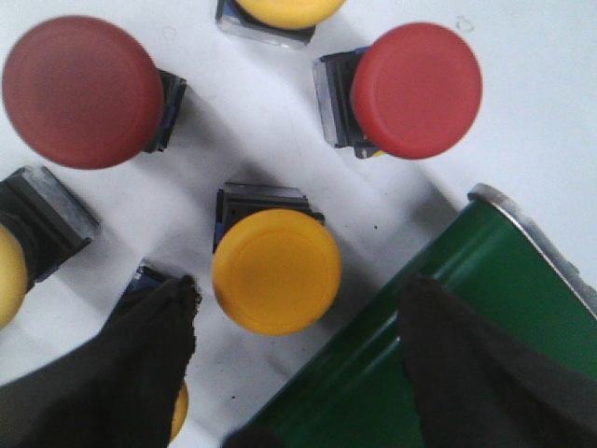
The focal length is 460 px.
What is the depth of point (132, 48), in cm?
11.6
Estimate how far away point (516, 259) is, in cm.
15.1
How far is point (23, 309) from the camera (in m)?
0.195
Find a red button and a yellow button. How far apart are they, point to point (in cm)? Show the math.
Red button: pixel (417, 86), depth ≈ 12.9 cm
Yellow button: pixel (276, 260), depth ≈ 13.2 cm
Difference across the image ≈ 6.4 cm
Depth difference = 13.2 − 12.9 = 0.3 cm
Distance = √(difference across the image² + depth difference²) = √(6.4² + 0.3²) = 6.4 cm
